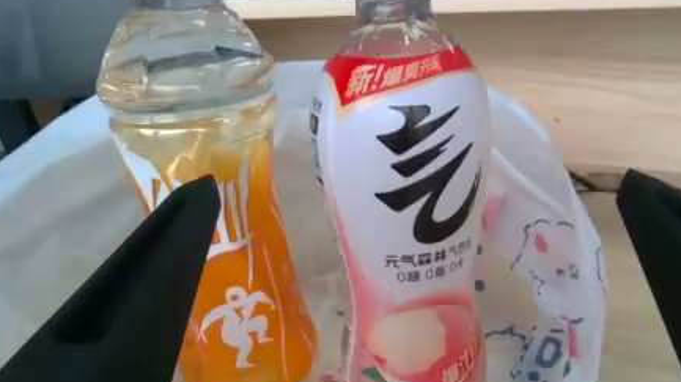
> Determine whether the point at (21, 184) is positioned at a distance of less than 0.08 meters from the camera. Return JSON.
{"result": false}
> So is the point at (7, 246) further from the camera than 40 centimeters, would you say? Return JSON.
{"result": false}
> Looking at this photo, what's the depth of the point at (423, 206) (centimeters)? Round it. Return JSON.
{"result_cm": 14}
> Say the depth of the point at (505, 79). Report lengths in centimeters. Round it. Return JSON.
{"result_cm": 46}
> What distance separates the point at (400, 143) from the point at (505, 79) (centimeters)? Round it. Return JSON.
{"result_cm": 37}
